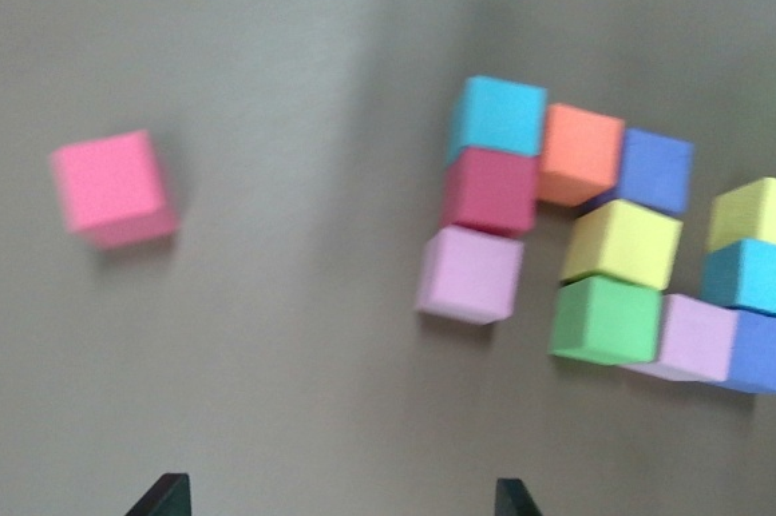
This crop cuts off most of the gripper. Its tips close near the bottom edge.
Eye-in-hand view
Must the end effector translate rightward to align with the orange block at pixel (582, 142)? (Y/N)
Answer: Y
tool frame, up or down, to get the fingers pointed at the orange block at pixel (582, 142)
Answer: up
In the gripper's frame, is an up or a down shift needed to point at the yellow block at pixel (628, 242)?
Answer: up
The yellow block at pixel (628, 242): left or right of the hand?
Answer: right
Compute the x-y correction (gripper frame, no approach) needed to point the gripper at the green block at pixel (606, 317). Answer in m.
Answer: 0.193 m to the right, 0.034 m up
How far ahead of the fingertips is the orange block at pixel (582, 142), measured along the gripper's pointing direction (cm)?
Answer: 27.7 cm
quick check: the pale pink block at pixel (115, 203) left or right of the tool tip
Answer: left
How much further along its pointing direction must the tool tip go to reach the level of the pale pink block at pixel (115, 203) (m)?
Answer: 0.215 m
